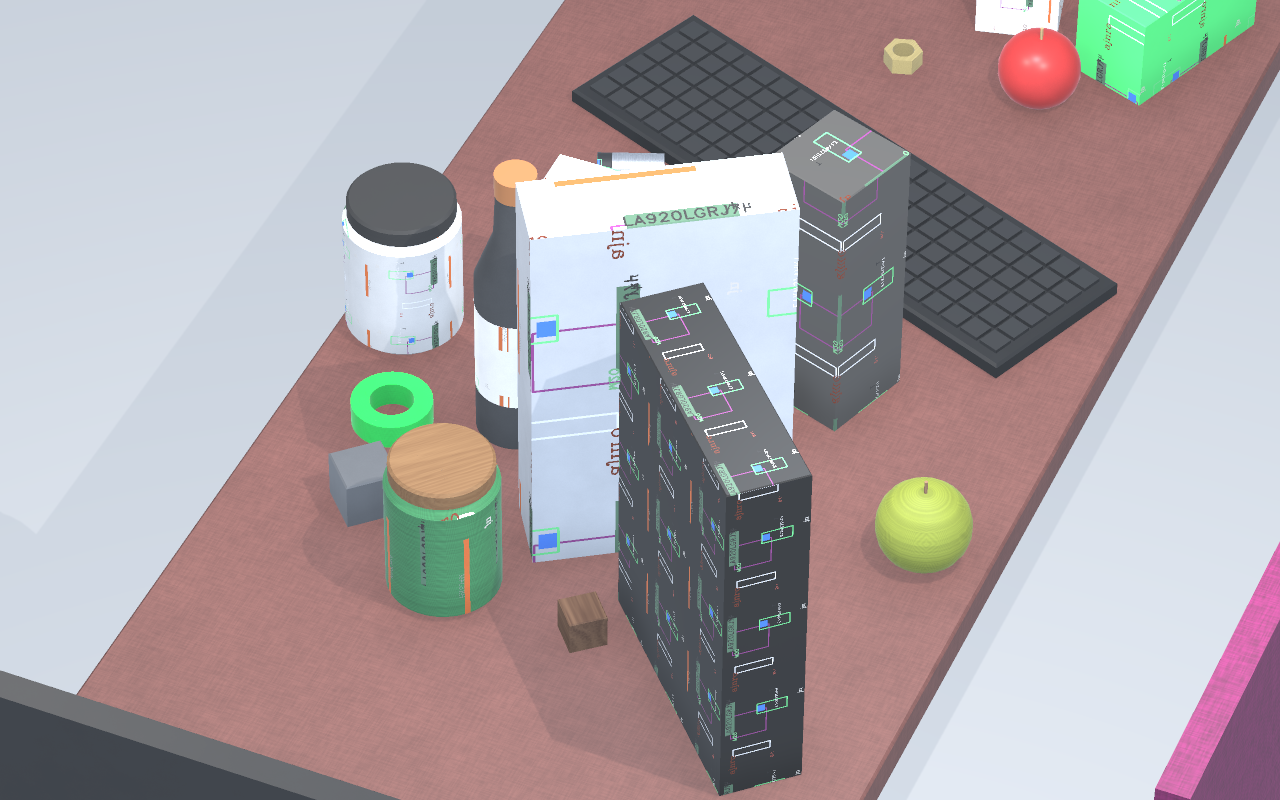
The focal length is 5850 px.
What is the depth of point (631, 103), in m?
4.390
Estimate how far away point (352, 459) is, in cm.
406.9
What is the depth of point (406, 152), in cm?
538.9
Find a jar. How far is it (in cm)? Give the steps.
Location: (403, 258)
Endpoints: (400, 162), (405, 354)
Span in pixels = sqrt((405 - 400)^2 + (354 - 162)^2) = 192 px
Real span ≈ 13.8 cm
Depth = focal length * real span / span in pixels = 5850 * 13.8 / 192 = 420.5 cm
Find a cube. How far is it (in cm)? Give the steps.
Location: (358, 482)
Endpoints: (352, 448), (370, 520)
Span in pixels = sqrt((370 - 352)^2 + (520 - 448)^2) = 74 px
Real span ≈ 5.2 cm
Depth = focal length * real span / span in pixels = 5850 * 5.2 / 74 = 411.1 cm
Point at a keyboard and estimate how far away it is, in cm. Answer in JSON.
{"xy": [952, 230], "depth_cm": 428.8}
